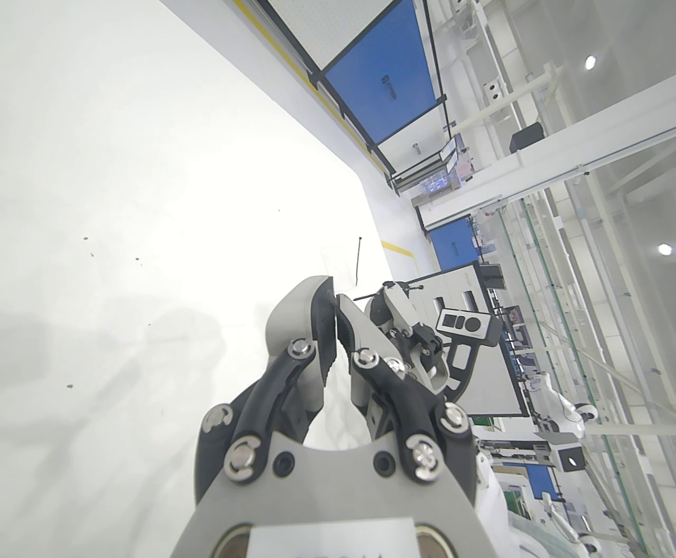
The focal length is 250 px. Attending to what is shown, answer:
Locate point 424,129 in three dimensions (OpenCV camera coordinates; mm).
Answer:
(1087, -2019, 2881)

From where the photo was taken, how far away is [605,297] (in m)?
3.310

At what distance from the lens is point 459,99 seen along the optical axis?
336.9 cm

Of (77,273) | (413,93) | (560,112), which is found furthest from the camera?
(560,112)

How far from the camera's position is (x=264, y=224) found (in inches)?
11.98

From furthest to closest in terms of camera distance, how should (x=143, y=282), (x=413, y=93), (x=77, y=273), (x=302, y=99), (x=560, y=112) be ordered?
(x=560, y=112), (x=413, y=93), (x=302, y=99), (x=143, y=282), (x=77, y=273)

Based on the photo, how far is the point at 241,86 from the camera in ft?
1.107

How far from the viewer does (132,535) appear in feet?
0.437

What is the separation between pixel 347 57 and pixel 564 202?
362.0cm

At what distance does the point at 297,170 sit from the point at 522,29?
4993 millimetres

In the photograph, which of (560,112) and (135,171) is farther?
(560,112)

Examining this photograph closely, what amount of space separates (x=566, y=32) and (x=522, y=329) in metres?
3.897

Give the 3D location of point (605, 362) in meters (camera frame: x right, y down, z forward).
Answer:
(3.953, 0.976, 3.375)

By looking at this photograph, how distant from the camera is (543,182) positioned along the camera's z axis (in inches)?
112.79

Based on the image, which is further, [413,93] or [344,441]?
[413,93]

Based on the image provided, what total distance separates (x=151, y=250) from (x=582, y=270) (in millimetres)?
4978

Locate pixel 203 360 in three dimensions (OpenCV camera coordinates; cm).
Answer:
(-11.0, 5.4, 19.7)

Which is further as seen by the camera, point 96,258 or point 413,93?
point 413,93

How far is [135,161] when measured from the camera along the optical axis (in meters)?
0.194

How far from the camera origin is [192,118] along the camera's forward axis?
0.253 meters

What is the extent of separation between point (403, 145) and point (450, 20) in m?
1.815

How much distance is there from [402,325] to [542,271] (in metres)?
4.757

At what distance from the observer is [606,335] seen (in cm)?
335.3
